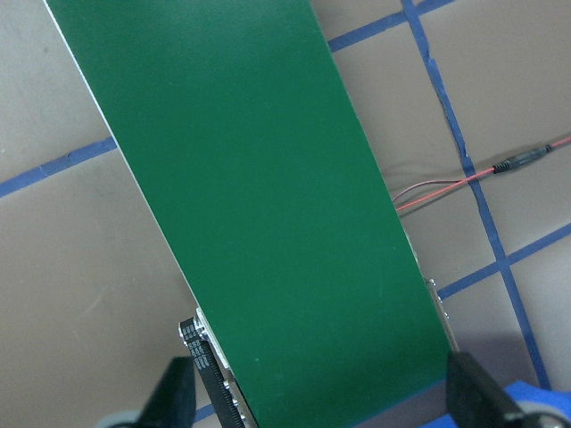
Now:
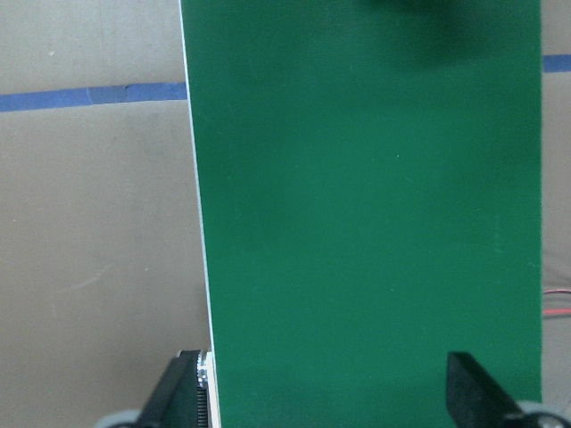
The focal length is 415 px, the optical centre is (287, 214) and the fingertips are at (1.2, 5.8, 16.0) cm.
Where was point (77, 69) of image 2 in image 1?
[26, 155]
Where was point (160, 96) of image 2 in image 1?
[95, 153]
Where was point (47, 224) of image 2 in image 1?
[47, 274]
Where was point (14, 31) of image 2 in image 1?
out of view
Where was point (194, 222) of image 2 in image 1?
[156, 233]
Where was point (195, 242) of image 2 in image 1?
[162, 246]
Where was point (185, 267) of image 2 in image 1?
[161, 266]
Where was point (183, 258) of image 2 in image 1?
[157, 261]
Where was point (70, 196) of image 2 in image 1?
[56, 248]
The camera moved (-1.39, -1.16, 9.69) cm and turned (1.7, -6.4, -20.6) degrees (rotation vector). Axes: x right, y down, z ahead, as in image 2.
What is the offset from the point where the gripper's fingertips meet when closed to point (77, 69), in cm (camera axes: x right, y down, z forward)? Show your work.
Same point in image 1: (26, 155)
Lens distortion: small
Corrected for the turn = (26, 155) rotated by (-1.7, 6.4, 20.6) degrees = (119, 96)
Parallax in x = 119 - 77 = 42 px
Pixels from centre = 119 - 287 = -168 px
Depth = (focal length * move right - pixels from centre * move ahead) / parallax = (415 * (-1.39) - (-168) * 9.69) / 42 = (-576.85 - (-1627.92)) / 42 = 1051.07 / 42 = 25.0 cm
Right of the camera = (x - centre x) * depth / focal length = (77 - 287) * 25.0 / 415 = -12.7 cm
Down from the camera = (y - centre y) * depth / focal length = (69 - 214) * 25.0 / 415 = -8.7 cm
Offset = (right, down, depth) - fingertips = (-12.7, -8.7, 25.0) - (1.2, 5.8, 16.0) = (-13.9, -14.5, 9.0) cm
Between the fingers? no
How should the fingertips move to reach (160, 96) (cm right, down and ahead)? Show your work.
Same point in image 1: (95, 153)
Lens distortion: small
Corrected for the turn = (95, 153) rotated by (-1.7, 6.4, 20.6) degrees = (178, 115)
Parallax in y = 115 - 96 = 19 px
Pixels from centre = 115 - 214 = -99 px
Depth = (focal length * move down - pixels from centre * move ahead) / parallax = (415 * (-1.16) - (-99) * 9.69) / 19 = (-481.4 - (-959.31)) / 19 = 477.91 / 19 = 25.2 cm
Right of the camera = (x - centre x) * depth / focal length = (160 - 287) * 25.2 / 415 = -7.7 cm
Down from the camera = (y - centre y) * depth / focal length = (96 - 214) * 25.2 / 415 = -7.2 cm
Offset = (right, down, depth) - fingertips = (-7.7, -7.2, 25.2) - (1.2, 5.8, 16.0) = (-8.9, -13.0, 9.2) cm
Between the fingers? no
